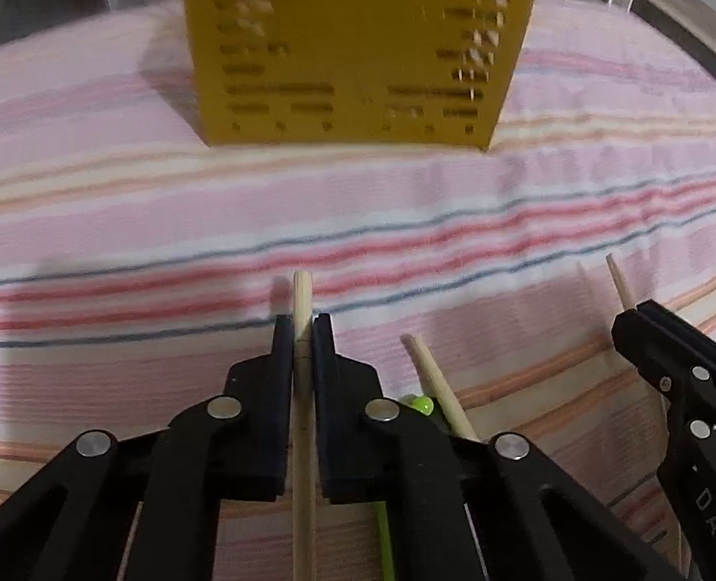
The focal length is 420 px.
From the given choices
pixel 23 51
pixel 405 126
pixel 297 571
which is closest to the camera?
pixel 297 571

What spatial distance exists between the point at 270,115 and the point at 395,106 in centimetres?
6.1

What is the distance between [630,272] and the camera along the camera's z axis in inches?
6.99

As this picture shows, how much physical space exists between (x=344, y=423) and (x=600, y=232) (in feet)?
0.575

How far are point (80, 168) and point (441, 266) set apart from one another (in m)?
0.179

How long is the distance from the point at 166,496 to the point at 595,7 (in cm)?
59.2

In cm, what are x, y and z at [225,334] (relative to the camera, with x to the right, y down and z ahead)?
(-4.6, 1.6, 14.3)

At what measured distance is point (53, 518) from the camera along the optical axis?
1.82 inches

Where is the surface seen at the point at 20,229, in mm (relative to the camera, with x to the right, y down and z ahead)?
(-157, -23, 148)

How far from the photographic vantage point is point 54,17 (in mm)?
944

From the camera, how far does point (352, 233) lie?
0.561 feet

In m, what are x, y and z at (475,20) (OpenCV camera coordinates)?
(0.055, -0.113, 0.149)

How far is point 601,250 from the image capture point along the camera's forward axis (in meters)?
0.182

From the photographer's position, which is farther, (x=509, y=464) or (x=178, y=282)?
(x=178, y=282)

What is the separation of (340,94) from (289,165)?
0.042 m

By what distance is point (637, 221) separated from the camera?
195 millimetres

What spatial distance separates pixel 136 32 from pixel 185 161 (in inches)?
6.49

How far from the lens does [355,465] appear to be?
0.068 metres

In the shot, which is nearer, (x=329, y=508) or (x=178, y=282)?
(x=329, y=508)

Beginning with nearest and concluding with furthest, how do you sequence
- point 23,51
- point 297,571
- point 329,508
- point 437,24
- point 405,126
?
point 297,571, point 329,508, point 437,24, point 405,126, point 23,51

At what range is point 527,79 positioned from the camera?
25.3 centimetres

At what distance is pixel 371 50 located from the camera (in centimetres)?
15.8

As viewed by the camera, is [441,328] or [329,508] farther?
[441,328]
